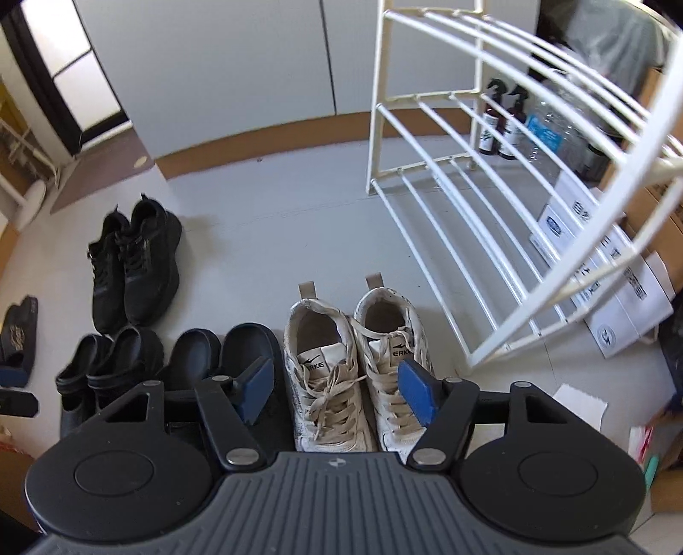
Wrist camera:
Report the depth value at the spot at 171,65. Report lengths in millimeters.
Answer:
478 mm
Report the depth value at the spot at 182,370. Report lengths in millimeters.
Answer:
460 mm
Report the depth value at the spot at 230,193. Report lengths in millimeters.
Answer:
702 mm
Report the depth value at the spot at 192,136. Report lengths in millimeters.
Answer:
656 mm
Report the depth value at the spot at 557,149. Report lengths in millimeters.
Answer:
542 mm
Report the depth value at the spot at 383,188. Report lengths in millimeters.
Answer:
650 mm
